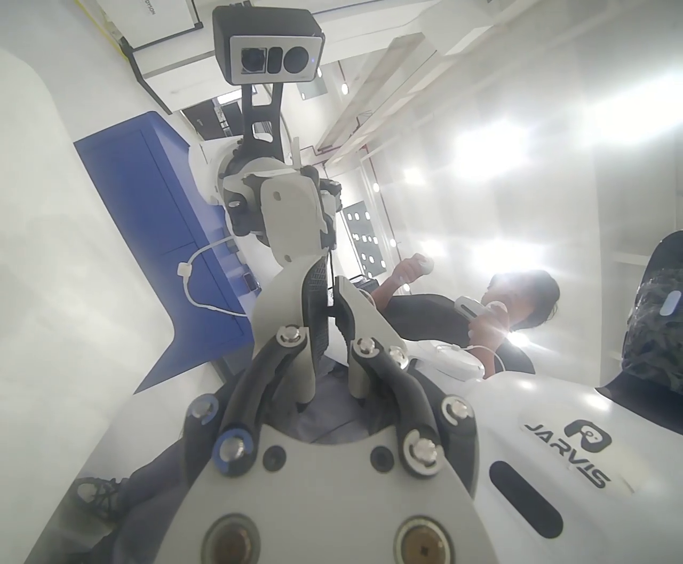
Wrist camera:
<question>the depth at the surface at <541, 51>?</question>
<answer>About 3.13 m from the camera.</answer>
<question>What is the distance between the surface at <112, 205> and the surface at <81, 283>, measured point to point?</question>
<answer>The distance is about 0.30 m.</answer>
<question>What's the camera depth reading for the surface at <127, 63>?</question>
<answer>I'd say 3.12 m.</answer>
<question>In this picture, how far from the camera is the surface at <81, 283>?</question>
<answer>I'd estimate 0.37 m.</answer>
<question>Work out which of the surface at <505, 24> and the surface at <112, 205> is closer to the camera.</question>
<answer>the surface at <112, 205></answer>
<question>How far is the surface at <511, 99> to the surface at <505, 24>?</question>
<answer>1.07 m or so.</answer>
